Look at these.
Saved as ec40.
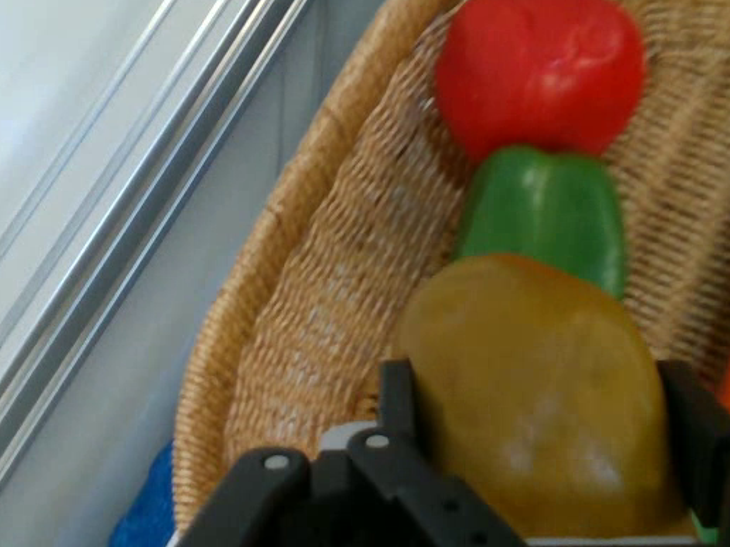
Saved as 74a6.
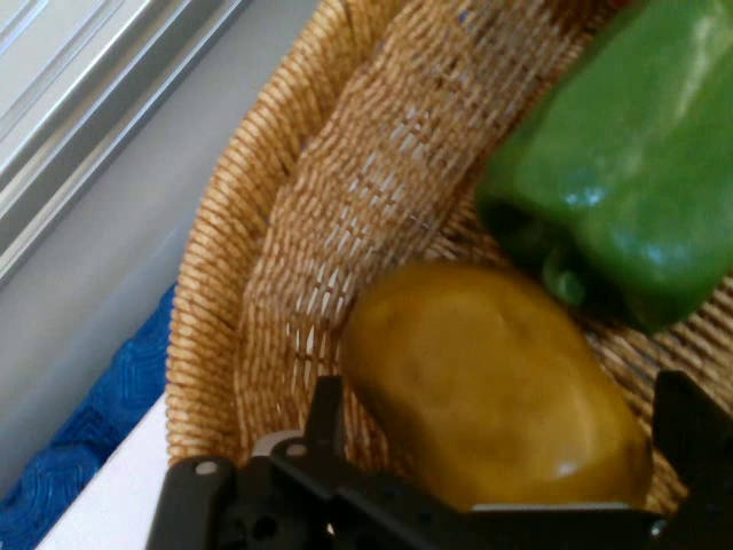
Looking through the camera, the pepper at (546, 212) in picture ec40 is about 28.3 cm away.
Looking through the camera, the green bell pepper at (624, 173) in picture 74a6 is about 16.4 cm away.
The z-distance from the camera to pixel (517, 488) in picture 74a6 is 16.0 cm.
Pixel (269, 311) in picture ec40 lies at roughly 32.3 cm from the camera.
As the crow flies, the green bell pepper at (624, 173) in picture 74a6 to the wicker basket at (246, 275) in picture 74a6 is 10.0 cm.
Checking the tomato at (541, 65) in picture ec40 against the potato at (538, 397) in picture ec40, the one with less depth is the potato.
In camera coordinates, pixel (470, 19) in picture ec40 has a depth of 29.0 cm.
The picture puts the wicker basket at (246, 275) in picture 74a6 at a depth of 19.0 cm.
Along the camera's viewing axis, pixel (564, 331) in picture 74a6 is 17.6 cm out.
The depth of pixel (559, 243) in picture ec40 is 28.0 cm.
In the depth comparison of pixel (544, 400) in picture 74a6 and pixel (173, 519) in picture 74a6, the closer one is pixel (173, 519) in picture 74a6.
